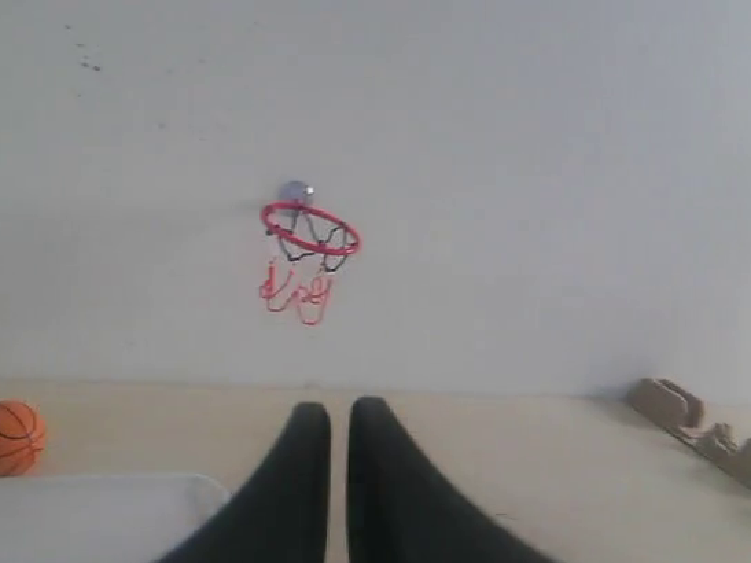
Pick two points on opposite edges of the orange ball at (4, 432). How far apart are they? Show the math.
True span ≈ 5.8 cm
Endpoints: (4, 400), (4, 475)
Apparent span = 475 - 400 = 75 px
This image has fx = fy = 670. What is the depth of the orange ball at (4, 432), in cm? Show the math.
Distance from the camera = focal length × true span / apparent span = 670 × 5.8 / 75 = 51.8 cm
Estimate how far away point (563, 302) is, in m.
0.931
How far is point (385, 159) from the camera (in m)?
0.744
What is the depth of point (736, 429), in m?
1.065
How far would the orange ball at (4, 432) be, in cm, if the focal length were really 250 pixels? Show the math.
Distance from the camera = focal length × true span / apparent span = 250 × 5.8 / 75 = 19.3 cm
